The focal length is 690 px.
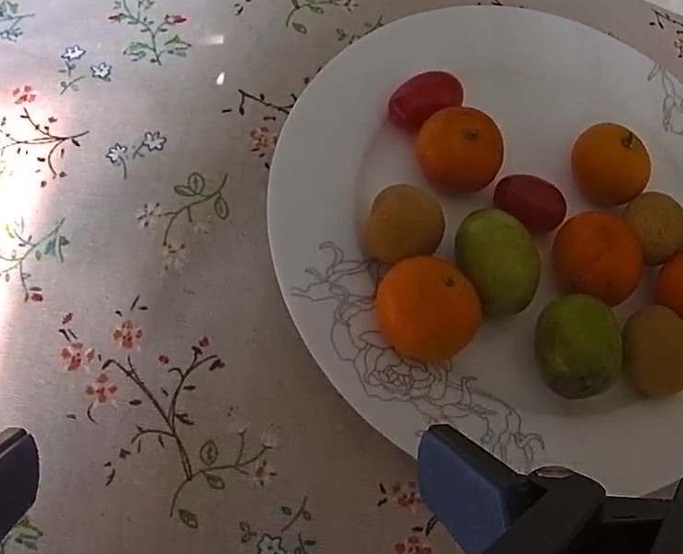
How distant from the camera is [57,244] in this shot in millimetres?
226

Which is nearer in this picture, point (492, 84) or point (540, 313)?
point (540, 313)

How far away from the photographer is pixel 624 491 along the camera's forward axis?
0.626ft

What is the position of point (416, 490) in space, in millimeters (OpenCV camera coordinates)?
(24, 64, 200)

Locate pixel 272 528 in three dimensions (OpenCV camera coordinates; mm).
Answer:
(-19, 73, 192)

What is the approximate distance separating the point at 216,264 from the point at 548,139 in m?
0.135

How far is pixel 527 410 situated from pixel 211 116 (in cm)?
15.3

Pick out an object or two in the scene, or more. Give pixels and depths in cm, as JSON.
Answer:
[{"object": "white plate", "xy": [622, 82], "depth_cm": 26.5}, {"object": "floral tablecloth", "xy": [80, 206], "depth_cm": 23.3}]

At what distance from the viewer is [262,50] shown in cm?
26.7

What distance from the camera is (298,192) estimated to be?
0.746 feet

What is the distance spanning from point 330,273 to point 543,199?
0.077m

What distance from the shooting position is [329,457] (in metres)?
0.203

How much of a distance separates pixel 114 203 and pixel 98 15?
0.099 metres

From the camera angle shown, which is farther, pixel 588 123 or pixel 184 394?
pixel 588 123

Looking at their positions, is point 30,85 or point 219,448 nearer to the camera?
point 219,448

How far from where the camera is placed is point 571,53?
0.268 meters

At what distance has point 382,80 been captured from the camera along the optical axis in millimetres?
253

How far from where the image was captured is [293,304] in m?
0.209
